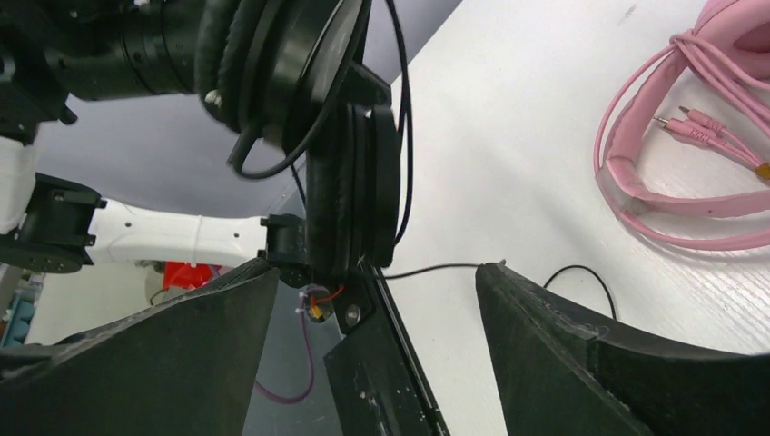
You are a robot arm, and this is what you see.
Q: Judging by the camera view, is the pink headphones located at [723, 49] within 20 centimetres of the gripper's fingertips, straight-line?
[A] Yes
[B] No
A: B
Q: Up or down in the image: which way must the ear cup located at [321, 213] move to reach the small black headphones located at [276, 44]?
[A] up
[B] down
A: A
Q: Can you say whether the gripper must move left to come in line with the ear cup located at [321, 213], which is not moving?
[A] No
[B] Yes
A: B
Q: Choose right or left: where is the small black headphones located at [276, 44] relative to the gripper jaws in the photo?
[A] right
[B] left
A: B
